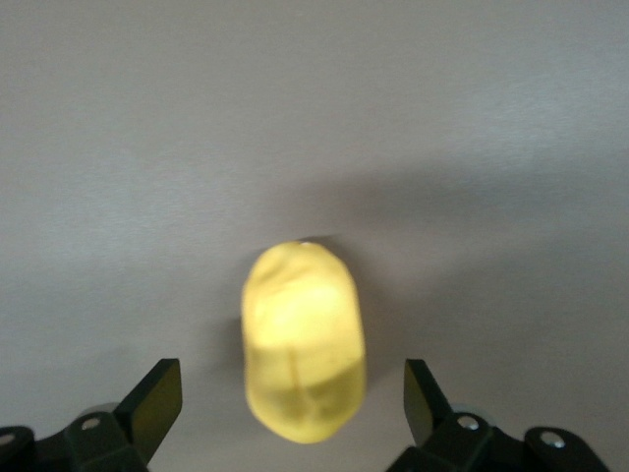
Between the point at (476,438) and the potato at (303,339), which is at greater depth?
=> the potato at (303,339)
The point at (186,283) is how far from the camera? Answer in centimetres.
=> 19.7 centimetres
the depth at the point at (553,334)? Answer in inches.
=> 7.7 inches
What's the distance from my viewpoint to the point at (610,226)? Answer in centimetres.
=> 19.1 centimetres
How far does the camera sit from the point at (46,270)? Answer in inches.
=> 7.8 inches
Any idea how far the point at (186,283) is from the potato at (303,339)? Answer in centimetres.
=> 7.7 centimetres
